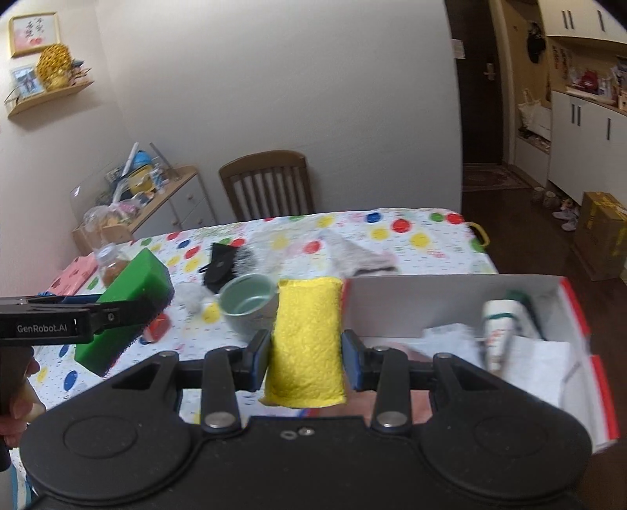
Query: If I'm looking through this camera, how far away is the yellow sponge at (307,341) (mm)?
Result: Roughly 137 millimetres.
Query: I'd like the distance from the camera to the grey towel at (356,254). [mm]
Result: It's roughly 505 millimetres from the lens.
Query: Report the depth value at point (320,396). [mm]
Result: Depth: 124 millimetres.
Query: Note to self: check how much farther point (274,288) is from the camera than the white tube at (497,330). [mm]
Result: Point (274,288) is 163 millimetres farther back.
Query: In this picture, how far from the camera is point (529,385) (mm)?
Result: 233 millimetres from the camera.
